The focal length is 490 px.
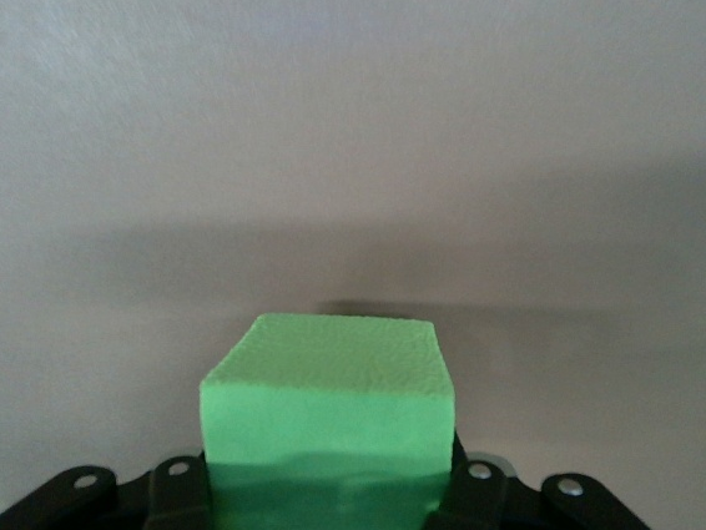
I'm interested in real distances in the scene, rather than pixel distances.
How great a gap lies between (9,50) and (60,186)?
0.048m

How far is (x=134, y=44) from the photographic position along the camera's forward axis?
0.167 metres

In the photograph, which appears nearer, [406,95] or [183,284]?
[406,95]

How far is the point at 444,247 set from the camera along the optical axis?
0.587 feet

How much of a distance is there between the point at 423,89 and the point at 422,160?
24 mm

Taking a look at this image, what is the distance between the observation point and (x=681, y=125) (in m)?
0.158

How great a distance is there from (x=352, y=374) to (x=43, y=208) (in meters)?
0.147

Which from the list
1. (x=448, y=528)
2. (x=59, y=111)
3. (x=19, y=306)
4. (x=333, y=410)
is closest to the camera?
(x=448, y=528)

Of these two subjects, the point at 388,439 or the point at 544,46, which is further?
the point at 544,46

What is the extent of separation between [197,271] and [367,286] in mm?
66

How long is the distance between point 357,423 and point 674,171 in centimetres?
14.1

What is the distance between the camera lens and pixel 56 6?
0.165 meters

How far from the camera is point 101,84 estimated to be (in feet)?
0.564

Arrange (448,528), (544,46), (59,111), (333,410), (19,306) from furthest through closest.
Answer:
1. (19,306)
2. (59,111)
3. (544,46)
4. (333,410)
5. (448,528)

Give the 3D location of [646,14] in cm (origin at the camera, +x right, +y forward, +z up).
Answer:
(9.4, 14.9, 8.0)

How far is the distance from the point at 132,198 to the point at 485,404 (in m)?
0.161

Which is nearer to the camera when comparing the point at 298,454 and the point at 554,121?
the point at 298,454

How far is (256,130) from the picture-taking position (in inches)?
6.75

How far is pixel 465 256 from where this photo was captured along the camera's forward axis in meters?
0.179

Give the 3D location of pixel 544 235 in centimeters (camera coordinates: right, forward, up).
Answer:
(7.0, 17.4, 1.1)

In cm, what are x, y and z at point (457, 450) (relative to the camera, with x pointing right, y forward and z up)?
(2.8, 12.7, -4.9)

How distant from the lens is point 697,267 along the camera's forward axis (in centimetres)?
17.2

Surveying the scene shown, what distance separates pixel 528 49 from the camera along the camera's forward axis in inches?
6.11
